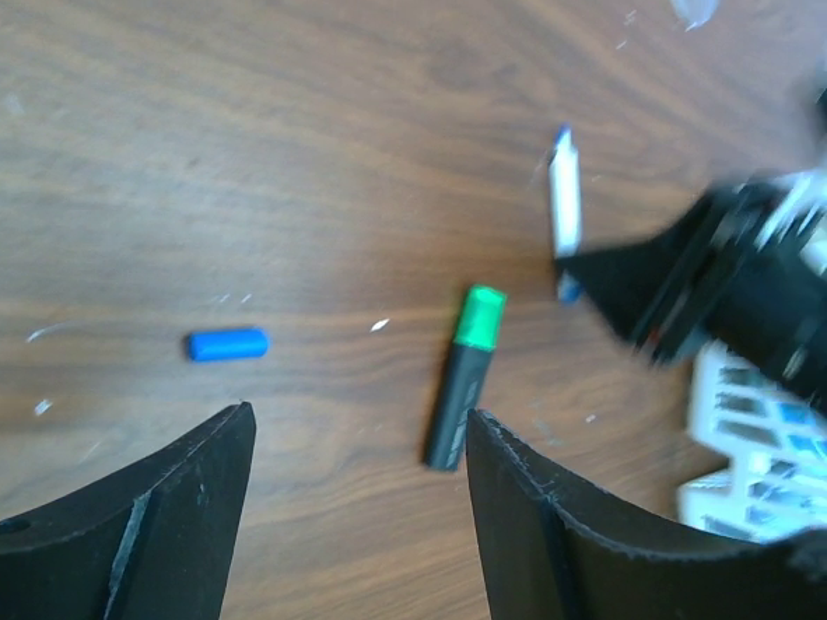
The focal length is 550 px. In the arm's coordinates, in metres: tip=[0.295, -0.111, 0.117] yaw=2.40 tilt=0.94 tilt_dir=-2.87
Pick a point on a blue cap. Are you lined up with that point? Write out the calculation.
Blue cap: at (244, 343)
Where the gripper would land if it went straight down: (218, 367)
Error right in the image ≈ 0.007 m
Error up in the image ≈ 0.010 m
Image right, in the arm's axes = (cos(yaw), sin(yaw)) = (cos(2.40), sin(2.40)) = (-0.737, 0.675)
Image up, in the arm's axes = (-sin(yaw), cos(yaw)) = (-0.675, -0.737)
Move = error right × image right + error up × image up = 0.007 × (-0.737, 0.675) + 0.010 × (-0.675, -0.737) = (-0.012, -0.003) m
Target = tip + move = (0.295, -0.111) + (-0.012, -0.003) = (0.283, -0.114) m
Length of the move = √((-0.012)² + (-0.003)²) = 0.012 m
Lined up (within 0.02 m)? 0.012 < 0.02, so yes
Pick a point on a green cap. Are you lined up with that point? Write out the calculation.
Green cap: at (483, 308)
Where the gripper would land if it went straight down: (218, 367)
Error right in the image ≈ 0.144 m
Error up in the image ≈ 0.023 m
Image right, in the arm's axes = (cos(yaw), sin(yaw)) = (cos(2.40), sin(2.40)) = (-0.737, 0.675)
Image up, in the arm's axes = (-sin(yaw), cos(yaw)) = (-0.675, -0.737)
Move = error right × image right + error up × image up = 0.144 × (-0.737, 0.675) + 0.023 × (-0.675, -0.737) = (-0.122, 0.080) m
Target = tip + move = (0.295, -0.111) + (-0.122, 0.080) = (0.173, -0.031) m
Length of the move = √((-0.122)² + 0.080²) = 0.146 m
Lined up (within 0.02 m)? 0.146 ≥ 0.02, so no
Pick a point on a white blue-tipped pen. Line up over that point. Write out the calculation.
White blue-tipped pen: at (564, 161)
Where the gripper would land if it went straight down: (218, 367)
Error right in the image ≈ 0.227 m
Error up in the image ≈ 0.117 m
Image right, in the arm's axes = (cos(yaw), sin(yaw)) = (cos(2.40), sin(2.40)) = (-0.737, 0.675)
Image up, in the arm's axes = (-sin(yaw), cos(yaw)) = (-0.675, -0.737)
Move = error right × image right + error up × image up = 0.227 × (-0.737, 0.675) + 0.117 × (-0.675, -0.737) = (-0.246, 0.067) m
Target = tip + move = (0.295, -0.111) + (-0.246, 0.067) = (0.049, -0.044) m
Length of the move = √((-0.246)² + 0.067²) = 0.255 m
Lined up before moving (within 0.02 m)? 0.255 ≥ 0.02, so no
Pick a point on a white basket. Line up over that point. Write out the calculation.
White basket: at (768, 497)
Where the gripper would land if it went straight down: (218, 367)
Error right in the image ≈ 0.427 m
Error up in the image ≈ -0.134 m
Image right, in the arm's axes = (cos(yaw), sin(yaw)) = (cos(2.40), sin(2.40)) = (-0.737, 0.675)
Image up, in the arm's axes = (-sin(yaw), cos(yaw)) = (-0.675, -0.737)
Move = error right × image right + error up × image up = 0.427 × (-0.737, 0.675) + (-0.134) × (-0.675, -0.737) = (-0.224, 0.387) m
Target = tip + move = (0.295, -0.111) + (-0.224, 0.387) = (0.071, 0.276) m
Length of the move = √((-0.224)² + 0.387²) = 0.447 m
Lined up before moving (within 0.02 m)? 0.447 ≥ 0.02, so no
